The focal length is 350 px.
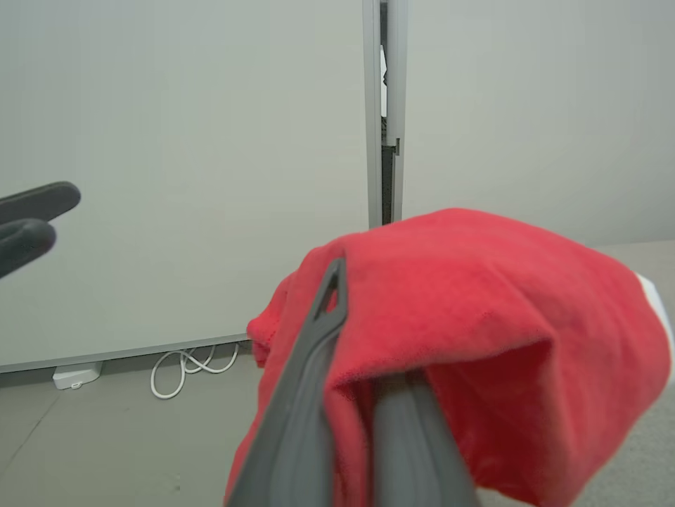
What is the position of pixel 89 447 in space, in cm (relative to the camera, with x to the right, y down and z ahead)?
(-48.7, 38.1, 68.3)

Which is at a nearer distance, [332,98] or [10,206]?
[10,206]

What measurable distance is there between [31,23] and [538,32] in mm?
882

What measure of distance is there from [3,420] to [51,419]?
0.114 meters

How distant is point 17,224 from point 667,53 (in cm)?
105.9

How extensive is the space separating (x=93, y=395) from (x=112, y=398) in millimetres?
56

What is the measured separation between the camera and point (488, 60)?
640mm

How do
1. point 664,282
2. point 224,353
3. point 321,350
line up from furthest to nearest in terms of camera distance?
point 224,353, point 664,282, point 321,350

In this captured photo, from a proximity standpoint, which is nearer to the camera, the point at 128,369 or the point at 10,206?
the point at 10,206

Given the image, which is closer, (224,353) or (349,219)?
(349,219)

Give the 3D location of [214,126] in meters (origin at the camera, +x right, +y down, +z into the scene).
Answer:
(-0.227, -0.234, 0.643)

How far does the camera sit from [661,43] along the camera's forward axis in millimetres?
646

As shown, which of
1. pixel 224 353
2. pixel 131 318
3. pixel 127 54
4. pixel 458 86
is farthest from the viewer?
pixel 224 353

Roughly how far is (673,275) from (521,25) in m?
0.513

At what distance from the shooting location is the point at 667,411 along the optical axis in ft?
0.790

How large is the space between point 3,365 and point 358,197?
0.902 meters

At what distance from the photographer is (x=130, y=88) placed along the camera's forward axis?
0.600m

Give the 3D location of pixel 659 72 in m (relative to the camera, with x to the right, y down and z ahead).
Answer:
(0.697, -0.392, 0.673)

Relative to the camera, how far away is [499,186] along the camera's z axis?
762mm

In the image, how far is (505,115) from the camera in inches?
27.15

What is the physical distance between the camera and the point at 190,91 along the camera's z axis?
61.3 centimetres

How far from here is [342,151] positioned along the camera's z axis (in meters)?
0.692

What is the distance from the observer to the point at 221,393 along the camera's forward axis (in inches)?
30.91
